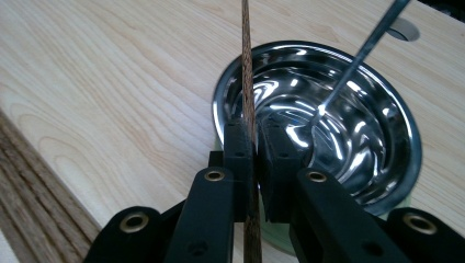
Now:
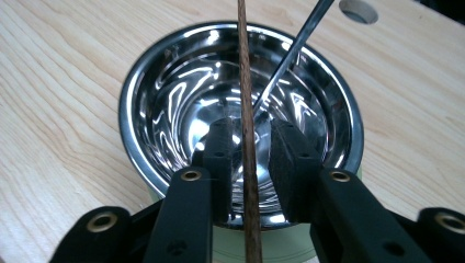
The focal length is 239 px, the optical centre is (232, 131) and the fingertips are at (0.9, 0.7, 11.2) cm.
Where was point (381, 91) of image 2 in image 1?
[425, 106]
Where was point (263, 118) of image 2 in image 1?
[321, 127]
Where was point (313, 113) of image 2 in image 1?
[369, 125]
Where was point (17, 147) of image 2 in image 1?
[111, 144]
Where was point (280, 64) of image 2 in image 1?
[339, 80]
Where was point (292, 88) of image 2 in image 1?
[350, 101]
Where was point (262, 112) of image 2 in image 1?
[320, 121]
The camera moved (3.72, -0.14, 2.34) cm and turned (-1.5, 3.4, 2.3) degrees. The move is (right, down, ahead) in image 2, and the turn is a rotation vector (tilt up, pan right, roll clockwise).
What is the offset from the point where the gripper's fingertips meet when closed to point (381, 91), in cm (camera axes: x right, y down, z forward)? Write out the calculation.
Match in image 1: (425, 106)
Lens distortion: small
Corrected for the turn = (425, 106) rotated by (1.5, -3.4, -2.3) degrees = (402, 94)
Shift in x = 402 - 381 = 21 px
Pixels from centre = 402 - 232 = 170 px
Depth = (focal length * move right - pixels from centre * move ahead) / shift = (239 * 3.72 - 170 * 2.34) / 21 = (889.08 - 397.8) / 21 = 491.28 / 21 = 23.4 cm
Right of the camera = (x - centre x) * depth / focal length = (381 - 232) * 23.4 / 239 = 14.6 cm
Down from the camera = (y - centre y) * depth / focal length = (91 - 131) * 23.4 / 239 = -3.9 cm
From the fingertips = (right, down, depth) - fingertips = (14.6, -3.9, 23.4) - (0.9, 0.7, 11.2) = (13.7, -4.6, 12.2) cm
Would the fingertips close on that exact spot? no
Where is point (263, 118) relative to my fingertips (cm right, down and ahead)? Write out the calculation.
Match in image 1: (321, 127)
Lens distortion: small
Corrected for the turn = (321, 127) rotated by (1.5, -3.4, -2.3) degrees = (305, 118)
Shift in x = 305 - 263 = 42 px
Pixels from centre = 305 - 232 = 73 px
Depth = (focal length * move right - pixels from centre * move ahead) / shift = (239 * 3.72 - 73 * 2.34) / 42 = (889.08 - 170.82) / 42 = 718.26 / 42 = 17.1 cm
Right of the camera = (x - centre x) * depth / focal length = (263 - 232) * 17.1 / 239 = 2.2 cm
Down from the camera = (y - centre y) * depth / focal length = (118 - 131) * 17.1 / 239 = -0.9 cm
From the fingertips = (right, down, depth) - fingertips = (2.2, -0.9, 17.1) - (0.9, 0.7, 11.2) = (1.3, -1.6, 5.9) cm
Would the fingertips close on that exact spot? no
